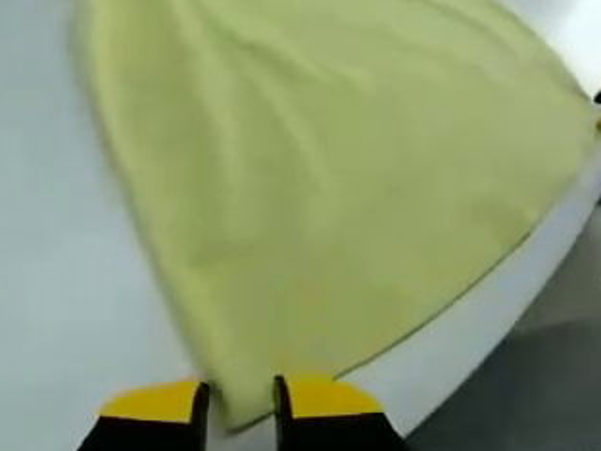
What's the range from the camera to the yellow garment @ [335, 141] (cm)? 17.5 centimetres
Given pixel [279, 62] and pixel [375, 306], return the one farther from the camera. pixel [279, 62]
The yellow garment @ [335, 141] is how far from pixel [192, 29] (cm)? 8.8 centimetres
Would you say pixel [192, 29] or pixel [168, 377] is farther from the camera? pixel [192, 29]
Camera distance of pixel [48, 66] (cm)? 14.8 centimetres
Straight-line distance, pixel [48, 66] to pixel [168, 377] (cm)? 14.3 centimetres
